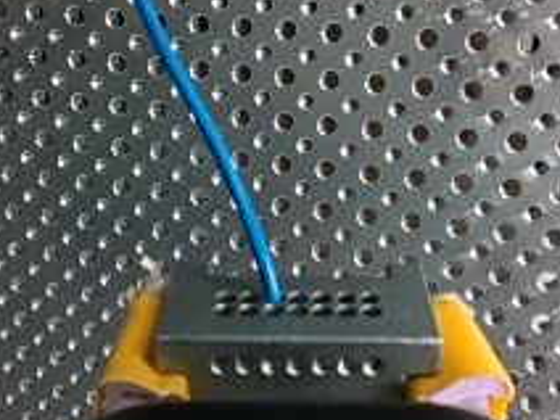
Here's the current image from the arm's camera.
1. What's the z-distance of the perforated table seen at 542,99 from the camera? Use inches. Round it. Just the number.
12
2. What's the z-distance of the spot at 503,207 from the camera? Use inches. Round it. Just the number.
13
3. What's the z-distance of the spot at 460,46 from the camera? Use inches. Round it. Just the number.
12
